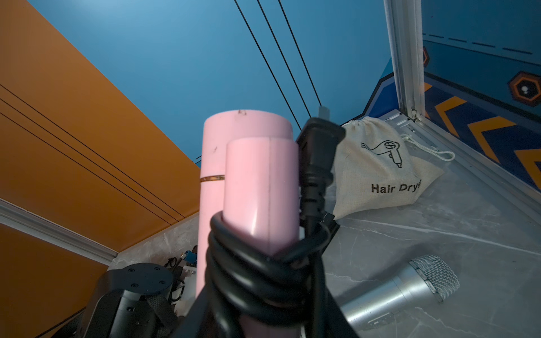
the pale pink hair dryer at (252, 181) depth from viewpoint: 0.073 m
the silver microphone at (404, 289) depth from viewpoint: 0.237 m
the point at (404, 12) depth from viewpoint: 0.362 m
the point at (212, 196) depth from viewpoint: 0.106 m
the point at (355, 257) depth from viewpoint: 0.325 m
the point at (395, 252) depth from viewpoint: 0.299 m
